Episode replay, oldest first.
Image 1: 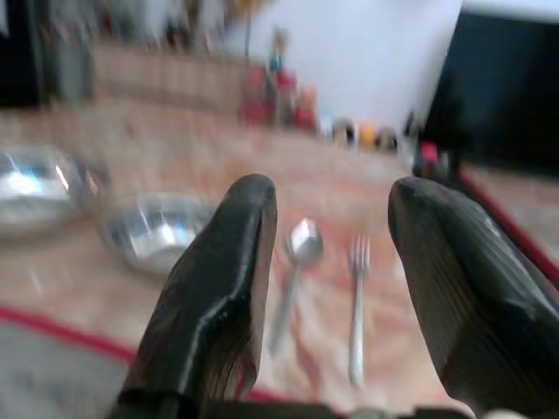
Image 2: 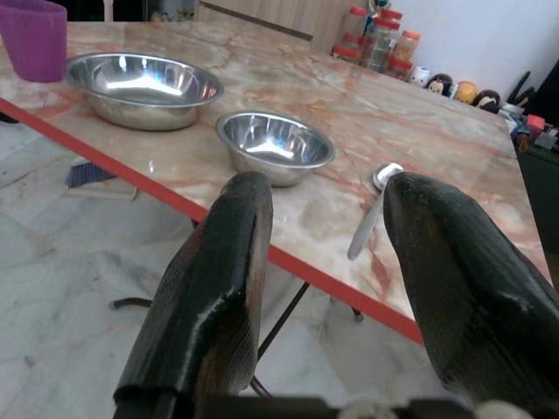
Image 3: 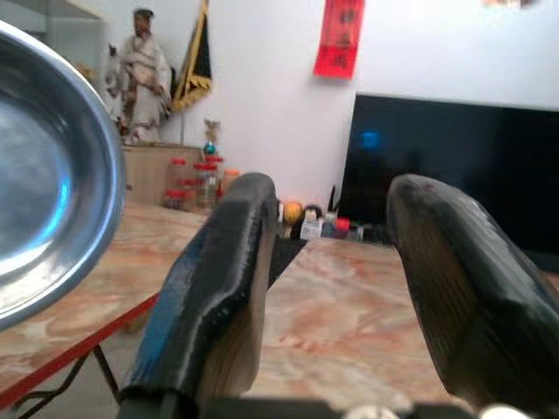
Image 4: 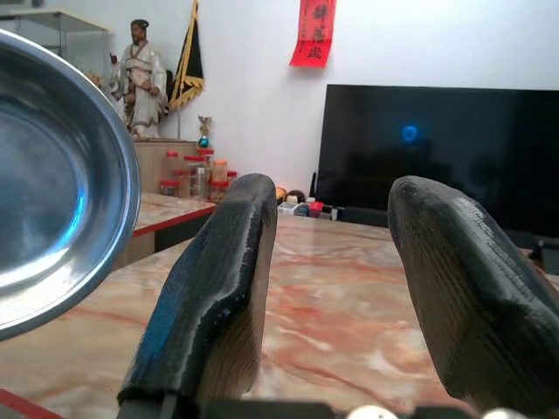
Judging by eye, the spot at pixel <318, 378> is 0.319 m from the camera.
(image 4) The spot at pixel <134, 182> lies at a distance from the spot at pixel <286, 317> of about 0.274 m.
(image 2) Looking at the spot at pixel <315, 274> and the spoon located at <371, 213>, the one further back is the spoon located at <371, 213>.
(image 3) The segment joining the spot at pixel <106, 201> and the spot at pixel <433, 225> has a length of 0.207 m.
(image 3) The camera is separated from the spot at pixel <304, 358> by 0.385 m.
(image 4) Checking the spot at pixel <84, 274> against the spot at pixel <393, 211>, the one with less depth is the spot at pixel <393, 211>.
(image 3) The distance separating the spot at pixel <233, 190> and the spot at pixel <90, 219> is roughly 0.181 m.
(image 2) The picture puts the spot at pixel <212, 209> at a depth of 0.072 m.
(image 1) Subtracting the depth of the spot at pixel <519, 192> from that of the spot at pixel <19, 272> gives -0.503 m.
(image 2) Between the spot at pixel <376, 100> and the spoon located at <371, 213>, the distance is 0.452 m.
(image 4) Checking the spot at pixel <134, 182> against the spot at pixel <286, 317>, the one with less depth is the spot at pixel <134, 182>.
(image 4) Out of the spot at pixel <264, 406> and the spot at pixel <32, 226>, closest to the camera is the spot at pixel <264, 406>.
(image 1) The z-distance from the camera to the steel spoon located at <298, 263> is 0.355 m.
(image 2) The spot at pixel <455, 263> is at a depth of 0.062 m.
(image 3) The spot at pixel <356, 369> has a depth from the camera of 0.372 m.
